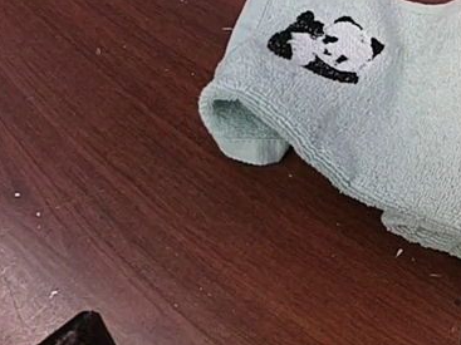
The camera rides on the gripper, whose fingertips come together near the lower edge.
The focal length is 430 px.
Input: For the sage green towel at (x=402, y=104), what's the left/right correction for the gripper?
A: left by 2.4 in
B: right by 2.4 in
Output: B
Input: How much more must the gripper move forward for its fingers to be level with the sage green towel at (x=402, y=104)?
A: 3.5 in
B: 9.1 in
C: 5.6 in
Output: C
